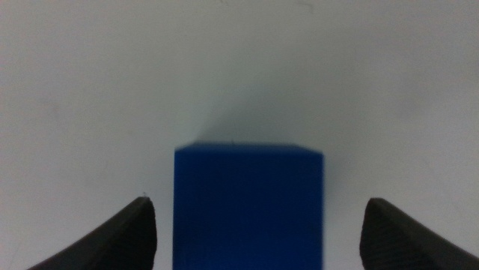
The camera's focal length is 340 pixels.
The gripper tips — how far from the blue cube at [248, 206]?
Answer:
Roughly 0.3 in
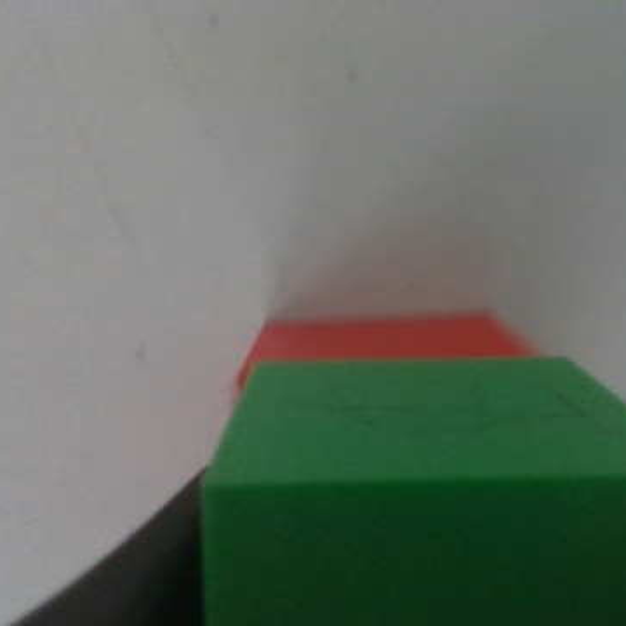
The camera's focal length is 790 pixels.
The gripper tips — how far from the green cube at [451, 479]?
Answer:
Roughly 1.4 in
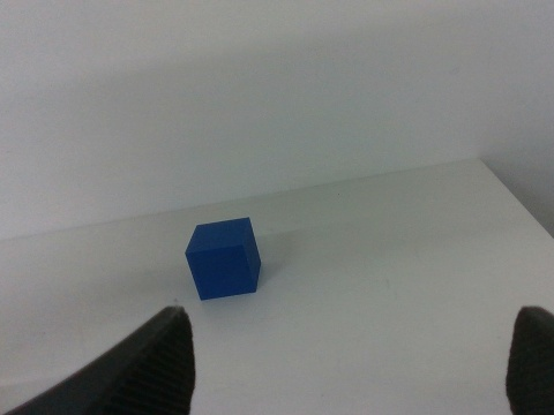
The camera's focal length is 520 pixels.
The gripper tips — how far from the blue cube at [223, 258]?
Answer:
Roughly 13.4 in
